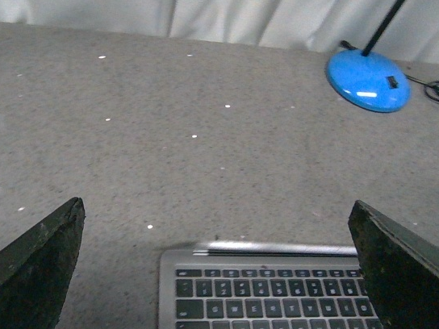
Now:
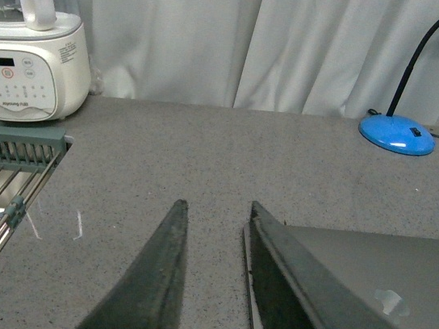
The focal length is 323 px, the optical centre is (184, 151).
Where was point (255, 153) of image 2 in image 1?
[190, 120]
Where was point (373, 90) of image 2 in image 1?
[351, 18]
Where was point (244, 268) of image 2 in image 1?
[156, 320]
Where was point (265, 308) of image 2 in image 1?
on the gripper
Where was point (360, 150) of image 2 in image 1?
[322, 106]
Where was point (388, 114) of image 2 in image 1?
[364, 53]
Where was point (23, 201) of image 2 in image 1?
out of view
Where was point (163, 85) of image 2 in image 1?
[67, 6]
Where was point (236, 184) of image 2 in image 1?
[160, 177]
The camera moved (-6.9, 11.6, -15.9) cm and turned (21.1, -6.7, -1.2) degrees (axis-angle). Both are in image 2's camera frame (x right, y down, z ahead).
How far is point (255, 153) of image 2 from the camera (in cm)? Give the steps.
Same point in image 1: (190, 120)
Lens distortion: small
With the camera's turn undone = (190, 120) rotated by (-21.1, 6.7, 1.2) degrees = (229, 242)
Shift in y = 242 - 153 = 89 px
Pixels from centre = 242 - 151 = 91 px
Depth = (focal length × move down - pixels from centre × move ahead) / shift = (323 × 11.6 - 91 × (-15.9)) / 89 = (3746.8 - (-1446.9)) / 89 = 5193.7 / 89 = 58.4 cm
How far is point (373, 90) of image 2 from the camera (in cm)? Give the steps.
Same point in image 1: (351, 18)
Lens distortion: small
With the camera's turn undone = (351, 18) rotated by (-21.1, 6.7, 1.2) degrees = (388, 143)
Shift in y = 143 - 90 = 53 px
Pixels from centre = 143 - 151 = -8 px
Depth = (focal length × move down - pixels from centre × move ahead) / shift = (323 × 11.6 - (-8) × (-15.9)) / 53 = (3746.8 - 127.2) / 53 = 3619.6 / 53 = 68.3 cm
